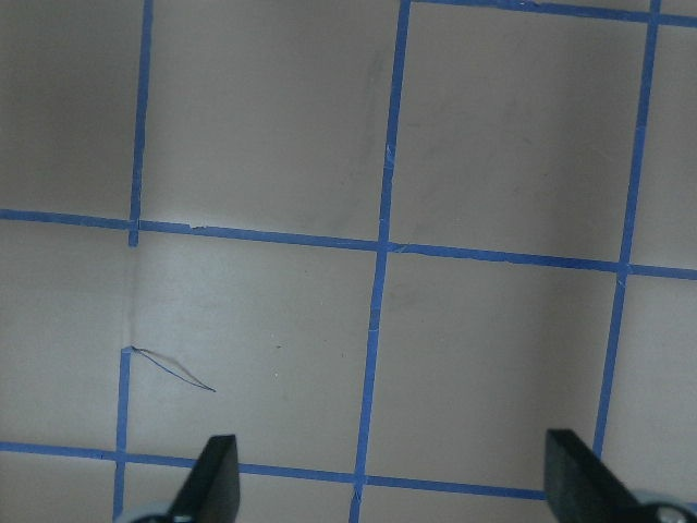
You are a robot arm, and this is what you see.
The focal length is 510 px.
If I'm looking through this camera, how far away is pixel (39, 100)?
about 19.3 inches
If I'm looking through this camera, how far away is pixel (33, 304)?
about 20.0 inches
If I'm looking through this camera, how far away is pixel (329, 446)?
about 20.4 inches
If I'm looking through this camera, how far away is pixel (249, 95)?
about 19.2 inches
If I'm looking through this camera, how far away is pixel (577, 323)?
about 19.9 inches
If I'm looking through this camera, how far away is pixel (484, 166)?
about 19.4 inches
